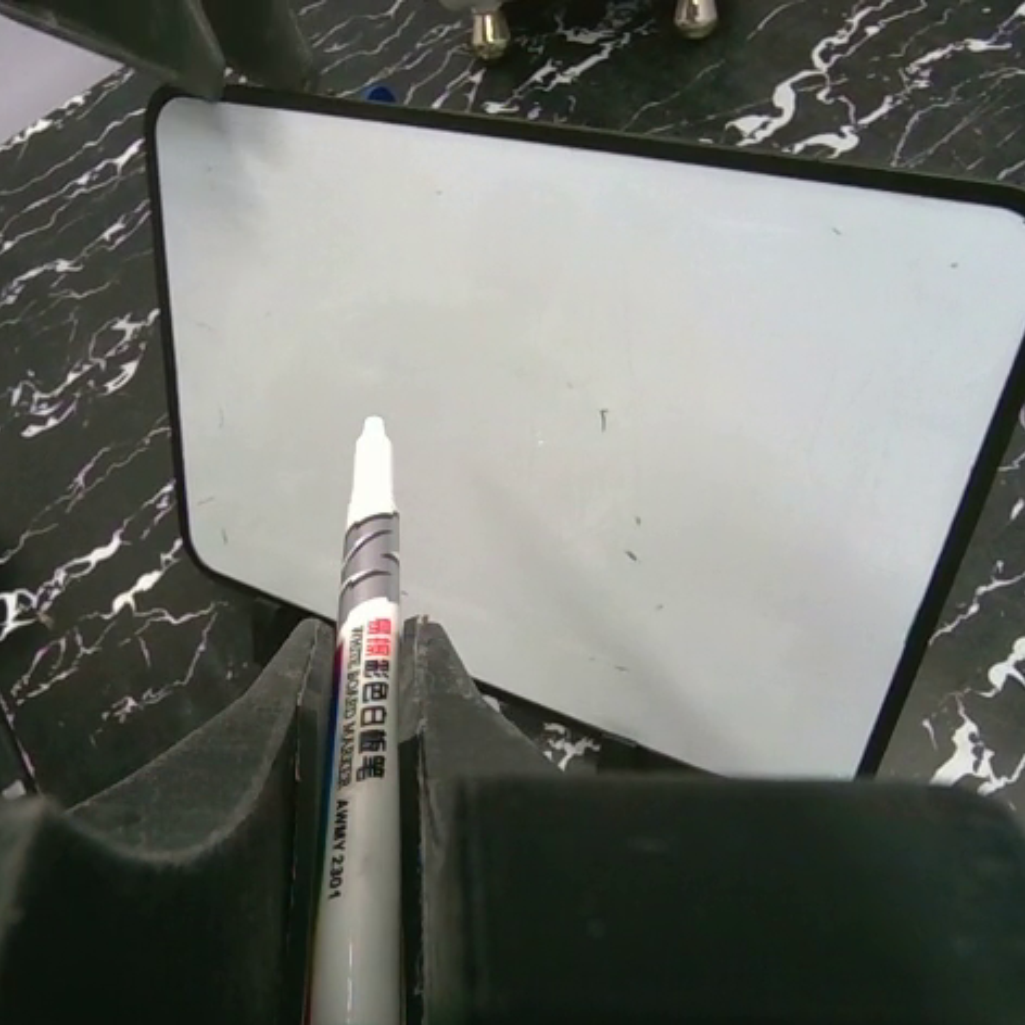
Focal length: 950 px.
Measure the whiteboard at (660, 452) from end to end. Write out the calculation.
Physical size: about 29.4 cm
Endpoints: (172, 387), (979, 496)
Size in the image = sqrt((979 - 172)^2 + (496 - 387)^2) = 814 px
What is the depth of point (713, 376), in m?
0.274
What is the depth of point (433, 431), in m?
0.334
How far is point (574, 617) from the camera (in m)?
0.338
